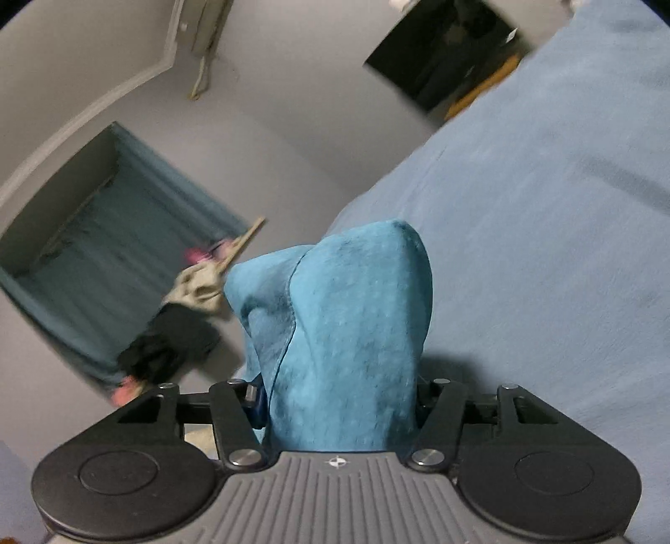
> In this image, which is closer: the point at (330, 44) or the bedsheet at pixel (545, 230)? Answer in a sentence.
Of the point at (330, 44) and the bedsheet at pixel (545, 230), the lower depth value goes to the bedsheet at pixel (545, 230).
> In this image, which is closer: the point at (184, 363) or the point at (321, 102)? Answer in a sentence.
Of the point at (184, 363) and the point at (321, 102), the lower depth value goes to the point at (184, 363).
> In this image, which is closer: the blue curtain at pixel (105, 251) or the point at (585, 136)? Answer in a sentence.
Of the blue curtain at pixel (105, 251) and the point at (585, 136), the lower depth value goes to the point at (585, 136).
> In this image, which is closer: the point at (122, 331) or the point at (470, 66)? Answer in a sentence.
Of the point at (122, 331) and the point at (470, 66), the lower depth value goes to the point at (470, 66).
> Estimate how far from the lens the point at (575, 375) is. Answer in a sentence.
In this image, the depth of the point at (575, 375) is roughly 0.17 metres.
